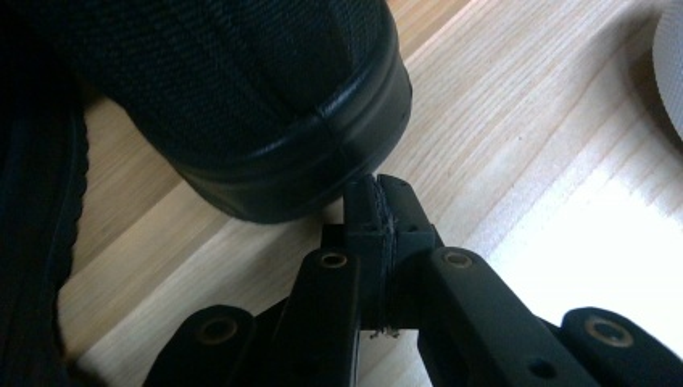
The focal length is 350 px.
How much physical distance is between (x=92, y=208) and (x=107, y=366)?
0.06m

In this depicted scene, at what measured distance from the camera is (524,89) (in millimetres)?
136

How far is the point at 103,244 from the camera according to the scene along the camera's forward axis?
0.13m

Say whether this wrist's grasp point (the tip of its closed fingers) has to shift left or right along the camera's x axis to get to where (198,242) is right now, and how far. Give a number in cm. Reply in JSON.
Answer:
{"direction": "left", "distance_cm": 6.3}

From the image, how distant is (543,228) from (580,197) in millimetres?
18

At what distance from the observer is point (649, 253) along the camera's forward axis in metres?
0.12

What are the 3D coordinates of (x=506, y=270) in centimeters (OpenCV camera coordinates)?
(5.7, 2.6, 12.0)

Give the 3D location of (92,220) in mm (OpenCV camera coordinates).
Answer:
(-98, 10, 137)

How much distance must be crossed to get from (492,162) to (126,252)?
0.14 meters

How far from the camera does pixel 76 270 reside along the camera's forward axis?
13.3 cm

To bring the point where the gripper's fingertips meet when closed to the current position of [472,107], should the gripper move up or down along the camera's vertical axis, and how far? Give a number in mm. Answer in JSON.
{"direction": "up", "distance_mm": 41}

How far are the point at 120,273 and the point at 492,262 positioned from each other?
13.6 cm

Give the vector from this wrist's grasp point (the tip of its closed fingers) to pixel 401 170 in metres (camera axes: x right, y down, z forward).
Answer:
(0.013, -0.016, 0.019)

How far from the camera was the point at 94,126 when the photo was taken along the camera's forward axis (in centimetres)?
14.7

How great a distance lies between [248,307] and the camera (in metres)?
0.12

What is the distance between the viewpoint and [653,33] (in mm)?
136

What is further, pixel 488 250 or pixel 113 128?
pixel 113 128

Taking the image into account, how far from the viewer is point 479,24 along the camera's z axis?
0.475 feet

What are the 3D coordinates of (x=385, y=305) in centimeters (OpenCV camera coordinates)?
(1.0, 2.6, 8.2)

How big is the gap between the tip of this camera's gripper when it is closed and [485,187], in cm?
4.6

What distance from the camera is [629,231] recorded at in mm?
119

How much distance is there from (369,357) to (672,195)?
0.12m

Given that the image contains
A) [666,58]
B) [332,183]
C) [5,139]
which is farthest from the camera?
[5,139]

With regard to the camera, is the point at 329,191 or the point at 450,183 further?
the point at 450,183

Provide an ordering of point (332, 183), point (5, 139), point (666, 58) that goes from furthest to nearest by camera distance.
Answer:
point (5, 139)
point (666, 58)
point (332, 183)

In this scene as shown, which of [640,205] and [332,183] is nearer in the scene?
[332,183]

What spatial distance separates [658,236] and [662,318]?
0.088ft
